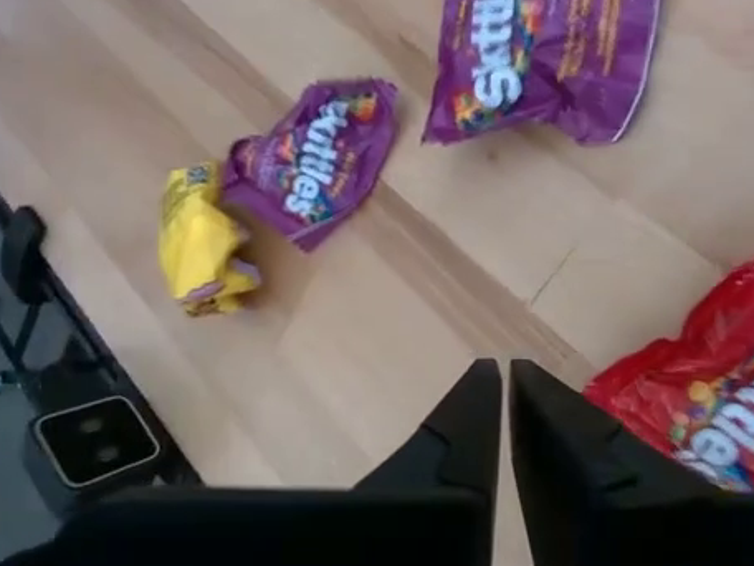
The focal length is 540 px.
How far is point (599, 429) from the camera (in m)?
0.073
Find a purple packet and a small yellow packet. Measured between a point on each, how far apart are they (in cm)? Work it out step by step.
Purple packet: pixel (544, 40), depth ≈ 16.1 cm
Small yellow packet: pixel (210, 277), depth ≈ 21.4 cm
Offset across the image ≈ 14.3 cm
Depth offset = 21.4 − 16.1 = 5.3 cm
Straight-line distance = √(offset across the image² + depth offset²) = √(14.3² + 5.3²) = 15.3 cm
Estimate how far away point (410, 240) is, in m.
0.203
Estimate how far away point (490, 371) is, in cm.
9.7
